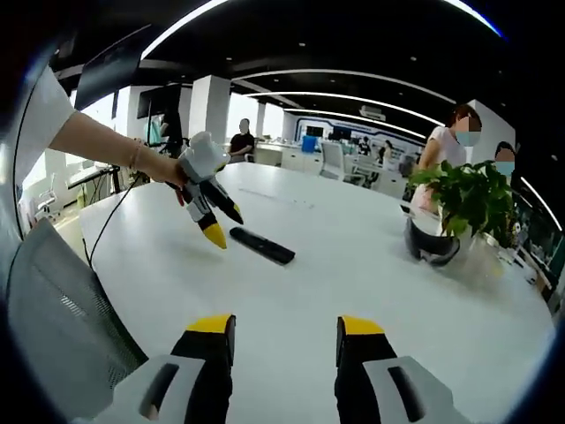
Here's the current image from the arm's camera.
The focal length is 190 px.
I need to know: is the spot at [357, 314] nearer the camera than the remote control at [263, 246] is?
yes
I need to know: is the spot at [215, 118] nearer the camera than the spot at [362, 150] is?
yes
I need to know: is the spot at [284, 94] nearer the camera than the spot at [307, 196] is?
no
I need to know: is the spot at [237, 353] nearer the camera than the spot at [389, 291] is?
yes
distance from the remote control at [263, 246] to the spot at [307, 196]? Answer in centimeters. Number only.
40.6
